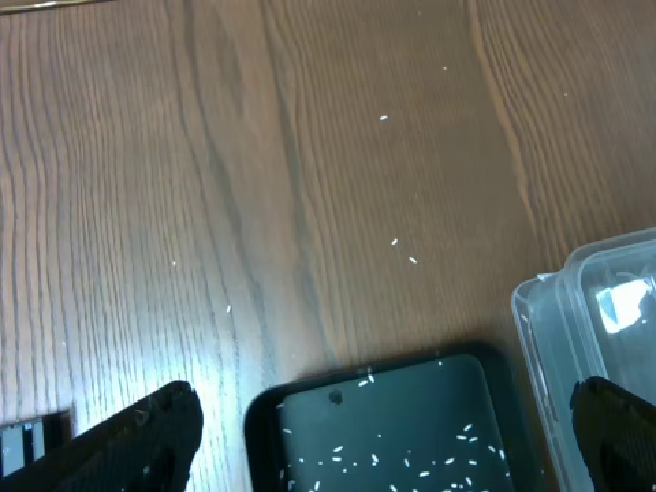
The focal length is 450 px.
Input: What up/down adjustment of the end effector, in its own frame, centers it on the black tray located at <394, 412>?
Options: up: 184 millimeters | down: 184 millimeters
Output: down: 184 millimeters
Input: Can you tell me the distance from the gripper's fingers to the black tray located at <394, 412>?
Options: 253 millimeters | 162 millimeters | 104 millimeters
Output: 253 millimeters
